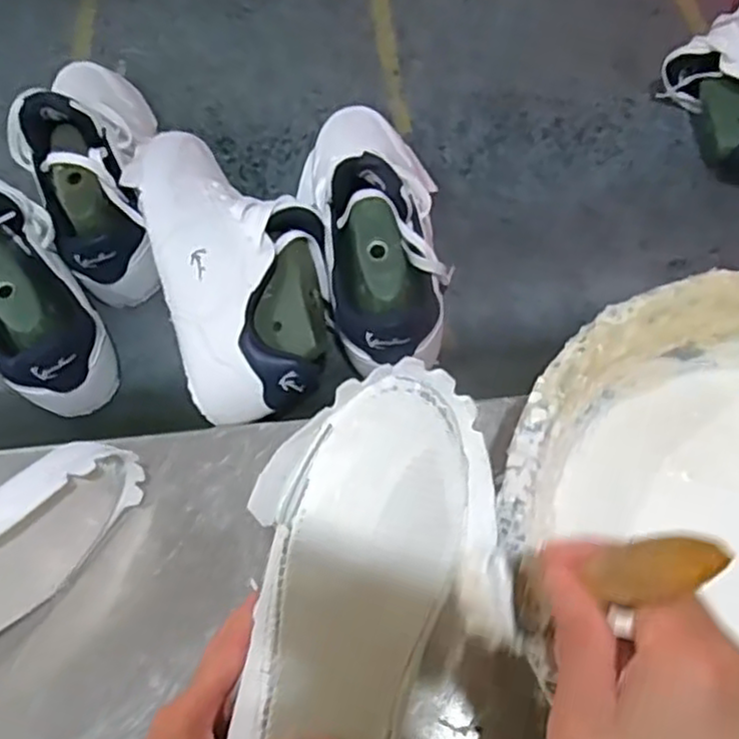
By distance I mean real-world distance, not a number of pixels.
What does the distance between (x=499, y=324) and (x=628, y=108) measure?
0.902 feet

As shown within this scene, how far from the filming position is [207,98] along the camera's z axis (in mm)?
709

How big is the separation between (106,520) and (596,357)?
33.2 cm

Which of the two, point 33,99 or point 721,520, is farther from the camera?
point 33,99

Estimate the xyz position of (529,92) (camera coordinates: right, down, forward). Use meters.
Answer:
(0.156, -0.270, 0.692)

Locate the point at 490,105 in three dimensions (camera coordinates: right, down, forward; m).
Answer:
(0.117, -0.256, 0.686)

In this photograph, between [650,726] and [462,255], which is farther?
[462,255]

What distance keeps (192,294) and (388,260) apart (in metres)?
0.145

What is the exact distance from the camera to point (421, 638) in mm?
339

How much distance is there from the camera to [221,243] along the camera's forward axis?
0.526 metres

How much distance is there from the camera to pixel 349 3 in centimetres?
77.1

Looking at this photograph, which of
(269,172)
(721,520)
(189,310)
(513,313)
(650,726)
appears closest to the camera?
(650,726)

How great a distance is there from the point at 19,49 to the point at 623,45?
0.633m

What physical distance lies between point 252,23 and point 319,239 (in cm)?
35.5

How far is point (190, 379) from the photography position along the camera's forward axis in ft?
1.654

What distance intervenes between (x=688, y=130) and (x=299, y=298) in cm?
42.1

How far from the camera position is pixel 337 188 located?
1.646ft

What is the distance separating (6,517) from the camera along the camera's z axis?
39.2 cm

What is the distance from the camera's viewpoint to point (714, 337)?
0.462m

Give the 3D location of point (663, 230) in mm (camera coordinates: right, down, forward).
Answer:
(253, -119, 609)

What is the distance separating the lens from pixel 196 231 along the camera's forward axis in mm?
533

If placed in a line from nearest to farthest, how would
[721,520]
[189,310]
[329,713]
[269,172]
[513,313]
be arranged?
[329,713], [721,520], [189,310], [513,313], [269,172]
